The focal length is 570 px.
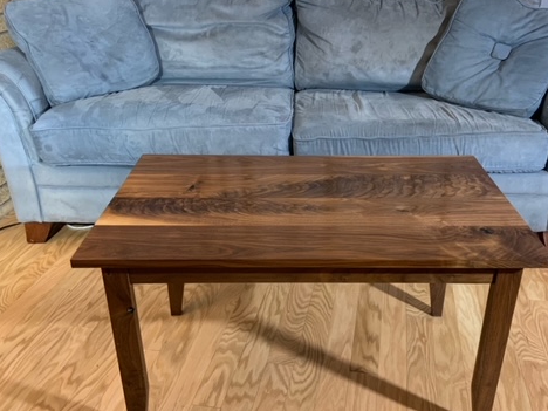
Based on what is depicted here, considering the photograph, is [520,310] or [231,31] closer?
[520,310]

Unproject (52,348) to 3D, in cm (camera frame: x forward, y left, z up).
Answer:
(172, 66, -43)

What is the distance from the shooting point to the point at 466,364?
5.23 feet

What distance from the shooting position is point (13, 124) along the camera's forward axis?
212 centimetres

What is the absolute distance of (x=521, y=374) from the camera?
5.11 ft

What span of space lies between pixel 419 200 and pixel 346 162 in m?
0.31

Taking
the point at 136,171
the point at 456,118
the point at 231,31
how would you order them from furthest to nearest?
the point at 231,31, the point at 456,118, the point at 136,171

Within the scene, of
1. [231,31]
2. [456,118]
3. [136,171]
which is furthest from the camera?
[231,31]

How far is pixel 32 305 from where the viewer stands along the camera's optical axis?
192cm

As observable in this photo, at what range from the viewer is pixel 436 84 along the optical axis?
2.29 m

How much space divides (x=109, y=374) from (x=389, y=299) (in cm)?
92

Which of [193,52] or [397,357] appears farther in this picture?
[193,52]

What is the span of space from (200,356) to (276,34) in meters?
1.44

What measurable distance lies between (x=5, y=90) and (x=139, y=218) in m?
1.05

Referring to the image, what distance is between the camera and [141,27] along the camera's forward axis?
2426mm

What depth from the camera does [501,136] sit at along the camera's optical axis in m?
2.00

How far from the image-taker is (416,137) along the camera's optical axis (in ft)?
6.67

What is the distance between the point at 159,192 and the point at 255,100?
91cm

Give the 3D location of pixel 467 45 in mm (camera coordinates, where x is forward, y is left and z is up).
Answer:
(2213, -763, 631)

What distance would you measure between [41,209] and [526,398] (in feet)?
5.99

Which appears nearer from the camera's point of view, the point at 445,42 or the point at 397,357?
the point at 397,357

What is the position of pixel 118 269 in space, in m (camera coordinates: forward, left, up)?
(1.20, 0.32, -0.13)

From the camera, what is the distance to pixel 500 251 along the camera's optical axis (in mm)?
1161
